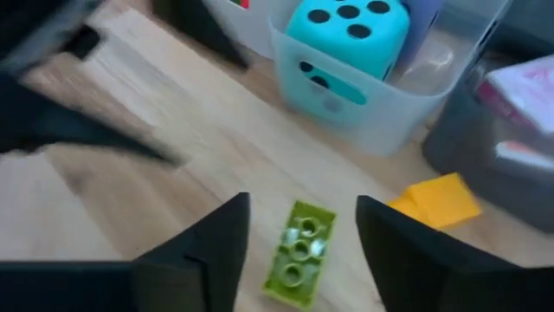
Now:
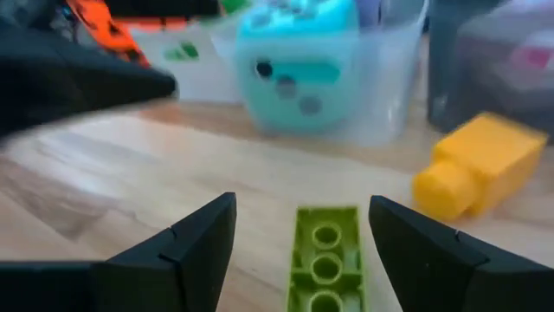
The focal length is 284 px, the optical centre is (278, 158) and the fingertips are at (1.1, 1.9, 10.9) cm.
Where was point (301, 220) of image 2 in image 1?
[296, 209]
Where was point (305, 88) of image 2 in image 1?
[333, 95]
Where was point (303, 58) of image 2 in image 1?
[340, 77]
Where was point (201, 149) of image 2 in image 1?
[230, 99]
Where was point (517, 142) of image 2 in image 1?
[464, 207]
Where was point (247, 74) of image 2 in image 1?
[289, 62]
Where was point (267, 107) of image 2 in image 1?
[296, 89]
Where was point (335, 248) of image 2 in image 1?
[311, 238]
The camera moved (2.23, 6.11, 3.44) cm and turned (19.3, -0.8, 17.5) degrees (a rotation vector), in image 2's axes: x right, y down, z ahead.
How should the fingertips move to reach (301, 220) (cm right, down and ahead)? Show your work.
In image 1: (296, 209)
Lens distortion: small
Corrected for the turn = (296, 209) rotated by (-19.3, 0.8, -17.5) degrees = (335, 307)
Parallax in y = 307 - 220 = 87 px
Pixels from centre = 307 - 158 = 149 px
Depth = (focal length × move down - pixels from centre × move ahead) / parallax = (284 × 6.11 - 149 × 3.44) / 87 = (1735.24 - 512.56) / 87 = 1222.68 / 87 = 14.1 cm
Right of the camera = (x - centre x) × depth / focal length = (301 - 278) × 14.1 / 284 = 1.1 cm
Down from the camera = (y - centre y) × depth / focal length = (220 - 158) × 14.1 / 284 = 3.1 cm
From the fingertips = (right, down, depth) - fingertips = (1.1, 3.1, 14.1) - (1.1, 1.9, 10.9) = (0.0, 1.2, 3.2) cm
Would closing now pinch that exact spot? no
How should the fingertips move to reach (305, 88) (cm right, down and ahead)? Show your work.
In image 1: (333, 95)
Lens distortion: small
Corrected for the turn = (333, 95) rotated by (-19.3, 0.8, -17.5) degrees = (329, 176)
Parallax in y = 176 - 88 = 88 px
Pixels from centre = 176 - 158 = 18 px
Depth = (focal length × move down - pixels from centre × move ahead) / parallax = (284 × 6.11 - 18 × 3.44) / 88 = (1735.24 - 61.92) / 88 = 1673.32 / 88 = 19.0 cm
Right of the camera = (x - centre x) × depth / focal length = (305 - 278) × 19.0 / 284 = 1.8 cm
Down from the camera = (y - centre y) × depth / focal length = (88 - 158) × 19.0 / 284 = -4.7 cm
From the fingertips = (right, down, depth) - fingertips = (1.8, -4.7, 19.0) - (1.1, 1.9, 10.9) = (0.7, -6.6, 8.1) cm
Would closing now pinch that exact spot? no
